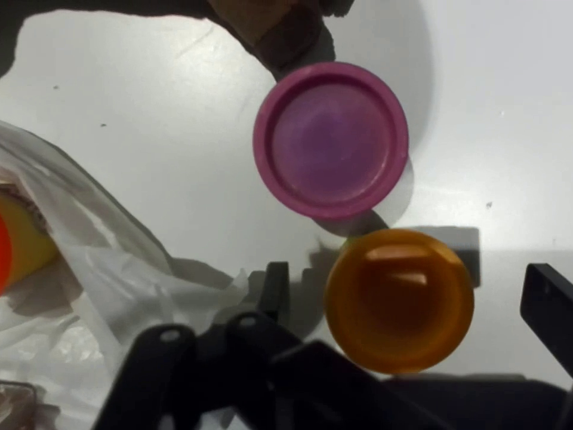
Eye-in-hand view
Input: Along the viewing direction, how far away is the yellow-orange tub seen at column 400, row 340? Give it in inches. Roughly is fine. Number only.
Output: 6
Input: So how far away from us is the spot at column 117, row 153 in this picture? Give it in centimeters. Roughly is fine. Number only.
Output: 20
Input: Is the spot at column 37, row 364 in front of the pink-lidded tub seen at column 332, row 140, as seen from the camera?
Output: no
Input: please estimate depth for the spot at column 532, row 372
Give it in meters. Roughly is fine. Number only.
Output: 0.20
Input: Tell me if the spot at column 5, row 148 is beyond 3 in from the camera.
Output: yes
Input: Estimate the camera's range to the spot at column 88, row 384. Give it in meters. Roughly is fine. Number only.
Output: 0.21
